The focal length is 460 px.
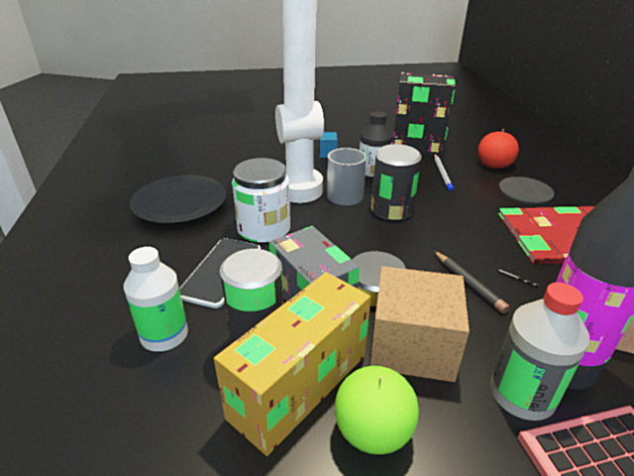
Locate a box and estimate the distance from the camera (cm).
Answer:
(420, 323), 48.0 cm

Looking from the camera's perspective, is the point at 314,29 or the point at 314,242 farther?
the point at 314,29

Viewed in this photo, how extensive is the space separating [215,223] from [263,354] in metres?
0.40

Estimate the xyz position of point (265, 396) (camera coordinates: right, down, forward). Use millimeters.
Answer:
(-44, 137, 400)

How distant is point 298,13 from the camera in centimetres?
65.2

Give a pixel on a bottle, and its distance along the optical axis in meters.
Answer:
(155, 301), 0.510 meters

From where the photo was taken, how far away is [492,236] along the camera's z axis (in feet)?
2.47

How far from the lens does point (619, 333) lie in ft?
1.53

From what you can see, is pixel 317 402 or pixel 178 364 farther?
pixel 178 364

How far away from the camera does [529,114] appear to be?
120.6 centimetres

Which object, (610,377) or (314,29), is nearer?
(610,377)

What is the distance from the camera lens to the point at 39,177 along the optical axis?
2176 millimetres

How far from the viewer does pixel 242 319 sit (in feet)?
1.63

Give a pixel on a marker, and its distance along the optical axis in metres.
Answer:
(474,284), 0.639 metres

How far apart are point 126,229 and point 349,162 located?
1.328 ft

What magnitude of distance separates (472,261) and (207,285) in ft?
1.29

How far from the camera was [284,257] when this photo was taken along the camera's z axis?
0.58 meters

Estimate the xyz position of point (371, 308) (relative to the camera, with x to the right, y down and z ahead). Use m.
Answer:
(0.073, 0.094, 0.615)

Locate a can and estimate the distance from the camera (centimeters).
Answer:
(251, 289), 47.1 centimeters

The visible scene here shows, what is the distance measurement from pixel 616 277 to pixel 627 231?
0.148 ft

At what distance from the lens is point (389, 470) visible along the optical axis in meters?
0.44
